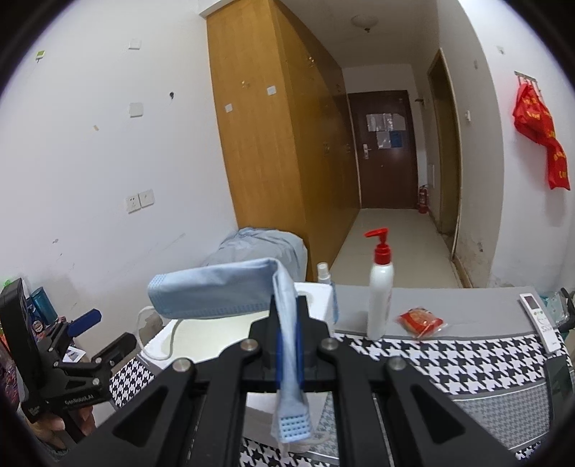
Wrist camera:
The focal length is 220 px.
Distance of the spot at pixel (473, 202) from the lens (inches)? Roughly 47.2 in.
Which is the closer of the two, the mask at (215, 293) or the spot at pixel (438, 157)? The mask at (215, 293) sits closer.
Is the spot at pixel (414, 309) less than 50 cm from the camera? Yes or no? Yes
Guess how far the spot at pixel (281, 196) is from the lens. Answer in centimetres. It's 146.9 cm away.
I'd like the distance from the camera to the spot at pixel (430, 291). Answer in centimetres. Close to 42.4 cm.
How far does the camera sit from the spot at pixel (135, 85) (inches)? Estimated at 30.2 in.
